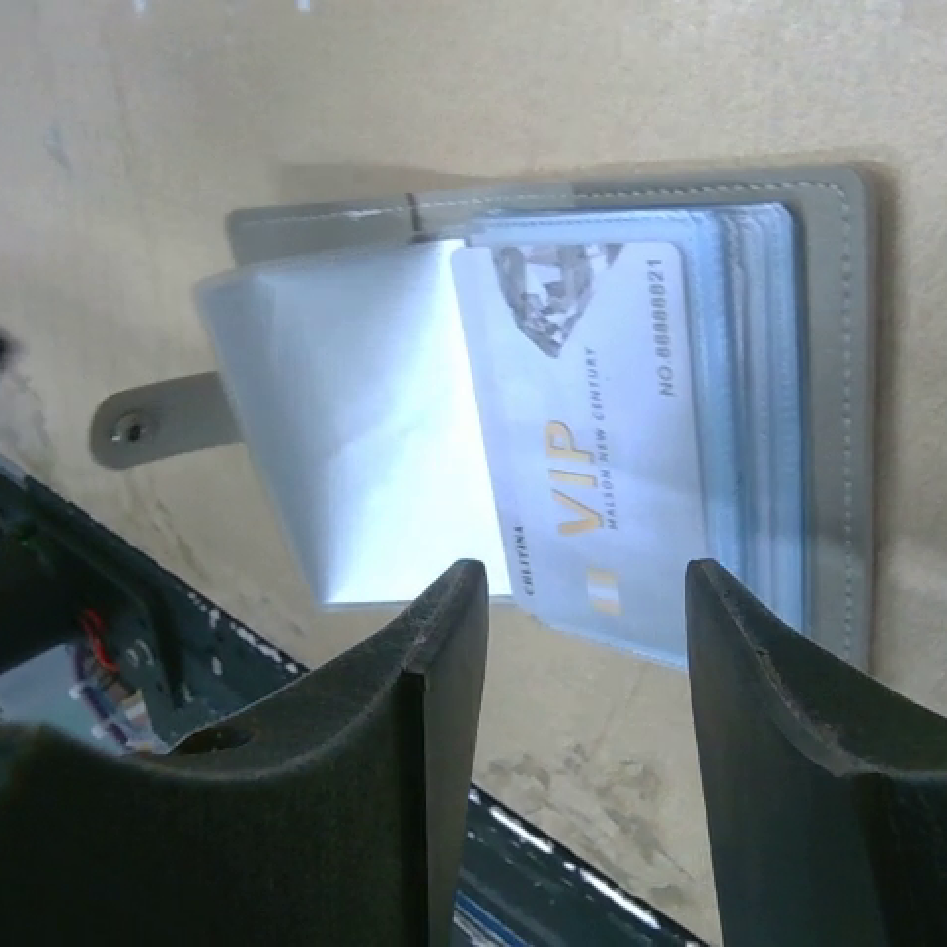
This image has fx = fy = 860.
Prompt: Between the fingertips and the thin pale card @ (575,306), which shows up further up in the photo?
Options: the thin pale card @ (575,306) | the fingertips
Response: the thin pale card @ (575,306)

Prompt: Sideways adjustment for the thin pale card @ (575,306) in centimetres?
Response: 0.2 cm to the left.

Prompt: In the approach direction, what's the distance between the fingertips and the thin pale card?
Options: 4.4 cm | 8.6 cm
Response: 4.4 cm

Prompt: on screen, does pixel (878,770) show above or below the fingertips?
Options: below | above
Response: below

